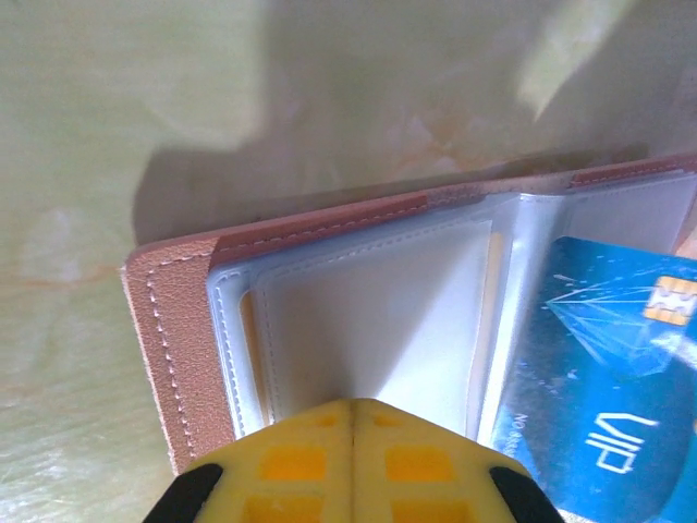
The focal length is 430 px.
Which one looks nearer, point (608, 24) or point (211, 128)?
point (211, 128)

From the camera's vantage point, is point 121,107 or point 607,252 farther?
point 607,252

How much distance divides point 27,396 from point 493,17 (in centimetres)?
10.8

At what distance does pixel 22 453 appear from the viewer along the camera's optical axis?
2.87 inches

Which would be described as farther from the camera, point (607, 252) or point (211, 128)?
point (607, 252)

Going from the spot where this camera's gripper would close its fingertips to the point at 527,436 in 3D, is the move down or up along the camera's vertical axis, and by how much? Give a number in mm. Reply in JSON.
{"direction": "down", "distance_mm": 20}

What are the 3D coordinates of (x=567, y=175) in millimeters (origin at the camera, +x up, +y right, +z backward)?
(21, 54, -105)

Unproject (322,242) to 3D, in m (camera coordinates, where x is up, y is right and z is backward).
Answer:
(0.004, -0.005, -0.080)

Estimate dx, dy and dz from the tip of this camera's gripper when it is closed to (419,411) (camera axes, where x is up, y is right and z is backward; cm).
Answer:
(-0.9, 1.7, -1.4)

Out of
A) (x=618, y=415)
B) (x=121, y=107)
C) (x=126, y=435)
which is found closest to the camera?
(x=121, y=107)

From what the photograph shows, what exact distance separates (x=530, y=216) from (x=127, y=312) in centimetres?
8.9

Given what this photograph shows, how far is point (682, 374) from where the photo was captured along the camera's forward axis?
99mm

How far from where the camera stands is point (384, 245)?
0.281ft

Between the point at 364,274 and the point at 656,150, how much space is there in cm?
10.7

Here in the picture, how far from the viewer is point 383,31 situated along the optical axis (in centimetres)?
7.4

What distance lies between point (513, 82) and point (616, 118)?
4.2 centimetres

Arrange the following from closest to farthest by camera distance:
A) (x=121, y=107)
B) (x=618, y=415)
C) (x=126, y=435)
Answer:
(x=121, y=107) < (x=126, y=435) < (x=618, y=415)

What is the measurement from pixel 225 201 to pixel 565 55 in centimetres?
8.3

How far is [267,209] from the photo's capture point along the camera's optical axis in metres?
0.08

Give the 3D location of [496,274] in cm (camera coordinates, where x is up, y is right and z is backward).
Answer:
(-0.3, 3.6, -10.5)

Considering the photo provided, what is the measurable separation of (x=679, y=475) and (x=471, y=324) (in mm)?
63

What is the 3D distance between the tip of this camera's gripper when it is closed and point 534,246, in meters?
0.06

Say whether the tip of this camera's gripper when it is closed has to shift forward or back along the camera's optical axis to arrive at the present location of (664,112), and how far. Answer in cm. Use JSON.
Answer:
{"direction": "forward", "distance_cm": 2.8}

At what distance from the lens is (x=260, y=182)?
7.4cm

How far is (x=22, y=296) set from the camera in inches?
2.50

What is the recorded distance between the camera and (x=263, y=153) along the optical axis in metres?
0.07

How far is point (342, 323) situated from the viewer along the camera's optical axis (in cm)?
8.7
